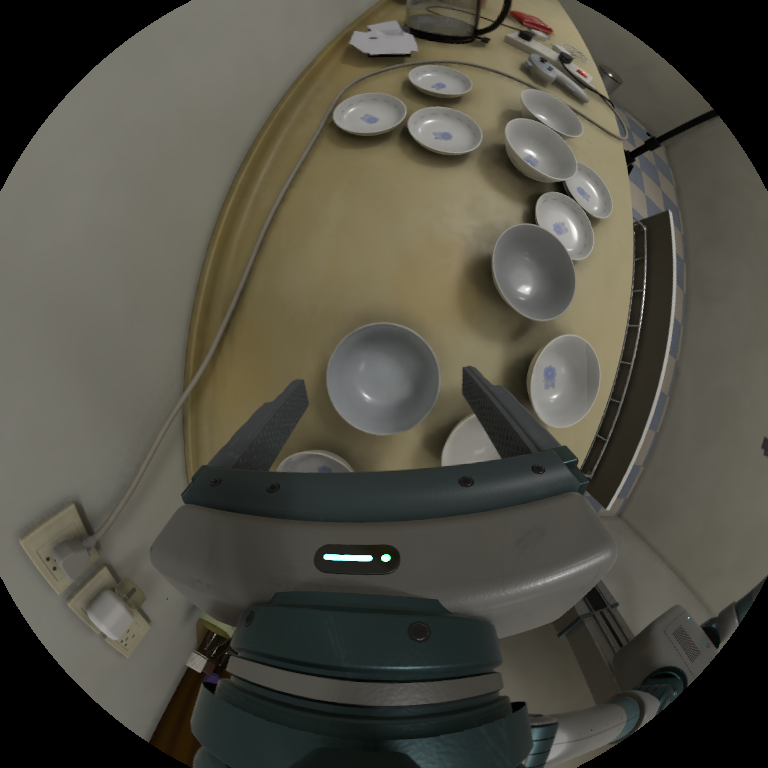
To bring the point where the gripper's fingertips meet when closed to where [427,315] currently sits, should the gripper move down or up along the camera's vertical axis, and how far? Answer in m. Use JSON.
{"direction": "up", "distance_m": 0.082}

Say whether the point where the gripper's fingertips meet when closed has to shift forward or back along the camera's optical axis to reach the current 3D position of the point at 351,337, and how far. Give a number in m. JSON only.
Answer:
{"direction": "forward", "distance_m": 0.040}

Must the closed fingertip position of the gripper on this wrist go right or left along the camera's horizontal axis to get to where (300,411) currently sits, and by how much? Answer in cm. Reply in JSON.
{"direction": "left", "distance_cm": 6.4}

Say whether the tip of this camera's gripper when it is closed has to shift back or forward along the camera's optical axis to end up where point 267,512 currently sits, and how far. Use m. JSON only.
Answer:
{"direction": "back", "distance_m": 0.147}

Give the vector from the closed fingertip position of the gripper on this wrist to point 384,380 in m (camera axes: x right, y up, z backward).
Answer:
(0.001, 0.006, -0.090)

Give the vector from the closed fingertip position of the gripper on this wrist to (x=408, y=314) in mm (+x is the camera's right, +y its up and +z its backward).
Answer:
(29, 83, -85)

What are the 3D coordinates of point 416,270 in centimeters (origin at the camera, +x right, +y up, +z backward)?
(3.8, 13.4, -28.3)

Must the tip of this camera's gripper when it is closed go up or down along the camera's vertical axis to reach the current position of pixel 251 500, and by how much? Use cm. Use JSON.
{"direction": "down", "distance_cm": 3.3}

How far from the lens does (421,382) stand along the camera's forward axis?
285mm

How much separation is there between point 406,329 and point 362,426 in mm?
107

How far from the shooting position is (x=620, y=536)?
1068 mm

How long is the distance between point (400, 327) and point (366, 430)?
10.7 centimetres

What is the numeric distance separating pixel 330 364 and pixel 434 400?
0.108m

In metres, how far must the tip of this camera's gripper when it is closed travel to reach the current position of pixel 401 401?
0.092

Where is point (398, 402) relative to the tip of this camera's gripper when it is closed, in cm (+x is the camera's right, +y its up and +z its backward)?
(1.7, -1.9, -8.8)

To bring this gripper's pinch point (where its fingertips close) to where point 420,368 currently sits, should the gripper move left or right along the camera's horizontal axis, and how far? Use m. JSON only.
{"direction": "right", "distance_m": 0.041}

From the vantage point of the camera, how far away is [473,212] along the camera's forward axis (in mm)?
264

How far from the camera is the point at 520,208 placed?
0.258 metres

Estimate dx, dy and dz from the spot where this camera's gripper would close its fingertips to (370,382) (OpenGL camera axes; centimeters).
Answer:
(-1.5, 0.4, -9.0)

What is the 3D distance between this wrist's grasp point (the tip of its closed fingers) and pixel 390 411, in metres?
0.089
